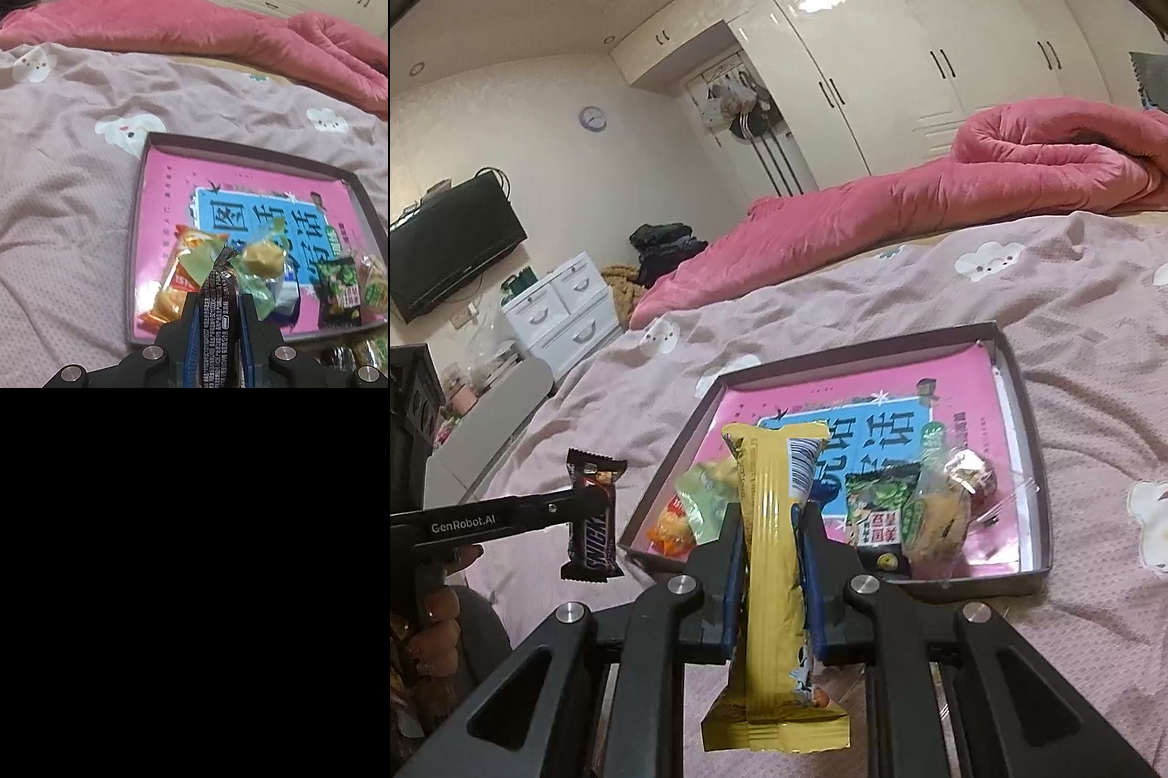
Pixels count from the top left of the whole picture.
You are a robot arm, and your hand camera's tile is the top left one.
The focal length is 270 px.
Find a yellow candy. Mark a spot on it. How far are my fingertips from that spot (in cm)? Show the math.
Where the fingertips would meet: pixel (222, 301), depth ≈ 13.1 cm
Yellow candy: pixel (263, 260), depth ≈ 20.3 cm
Ahead = object depth - fingertip depth = 20.3 - 13.1 = 7.2 cm
Right of the fingertips ≈ 3.1 cm
Down from the fingertips ≈ -1.3 cm
Total distance = √(ahead² + right² + down²) = √(7.2² + 3.1² + (-1.3)²) = 7.9 cm
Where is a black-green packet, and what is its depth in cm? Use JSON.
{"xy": [339, 291], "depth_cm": 23.8}
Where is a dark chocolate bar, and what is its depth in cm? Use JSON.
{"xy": [218, 339], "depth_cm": 10.5}
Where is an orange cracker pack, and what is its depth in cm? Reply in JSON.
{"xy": [169, 301], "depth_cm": 18.7}
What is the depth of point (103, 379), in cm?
6.8
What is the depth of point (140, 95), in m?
0.329
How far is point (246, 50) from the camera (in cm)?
58.6
